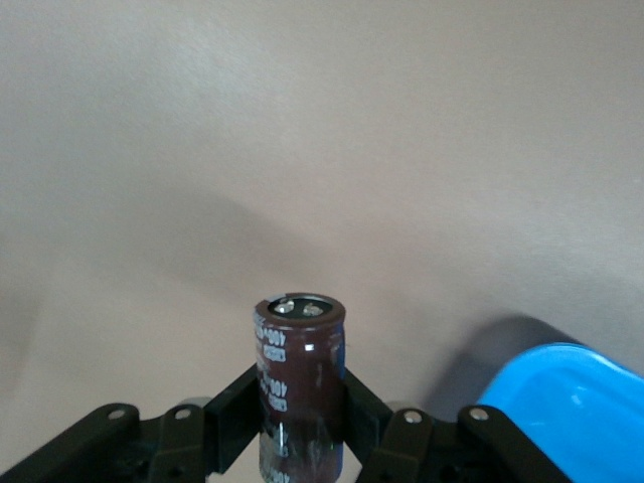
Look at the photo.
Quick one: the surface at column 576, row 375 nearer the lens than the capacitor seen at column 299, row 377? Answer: No
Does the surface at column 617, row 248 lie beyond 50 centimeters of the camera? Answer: No
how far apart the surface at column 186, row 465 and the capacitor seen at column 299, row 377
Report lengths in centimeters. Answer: 4.0 centimeters
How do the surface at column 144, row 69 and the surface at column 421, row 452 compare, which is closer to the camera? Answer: The surface at column 421, row 452
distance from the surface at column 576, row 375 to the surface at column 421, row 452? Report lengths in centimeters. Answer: 19.1 centimeters
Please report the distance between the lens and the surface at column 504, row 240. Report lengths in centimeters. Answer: 23.3 centimeters
